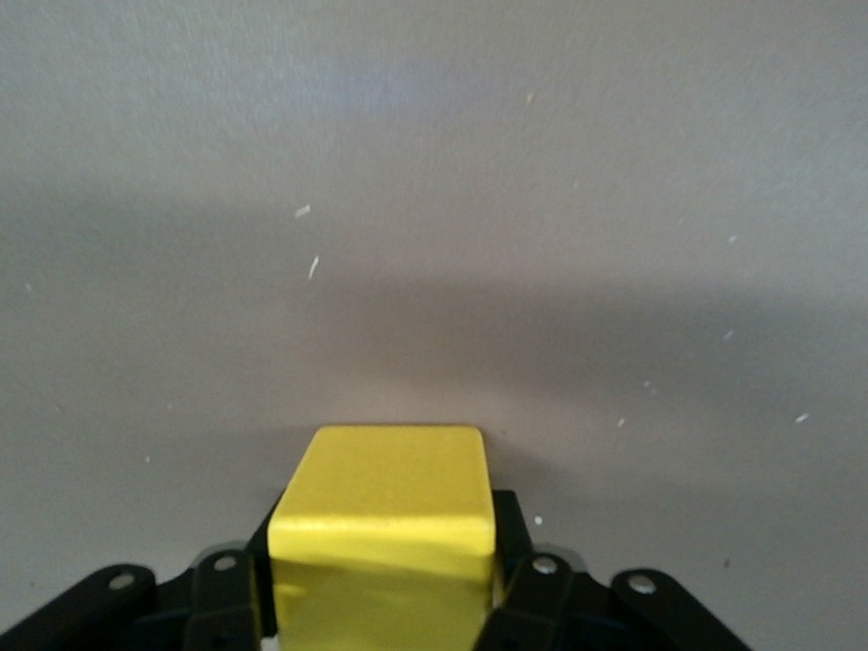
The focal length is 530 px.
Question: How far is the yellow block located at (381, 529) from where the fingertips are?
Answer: 51 millimetres away.

